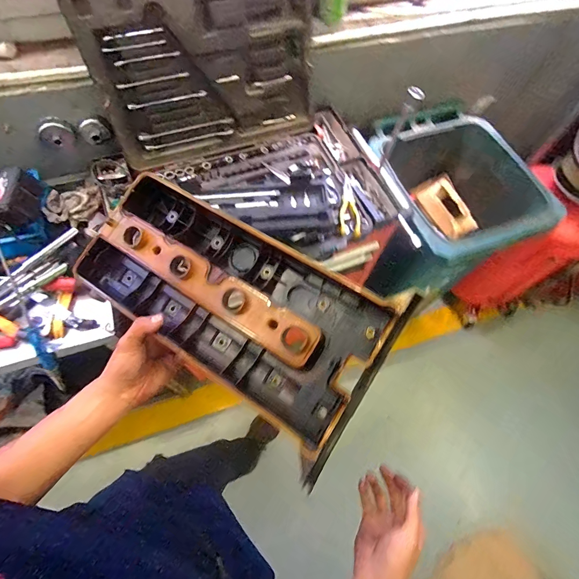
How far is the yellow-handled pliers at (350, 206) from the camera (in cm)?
82.5
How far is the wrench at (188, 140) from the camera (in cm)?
85.2
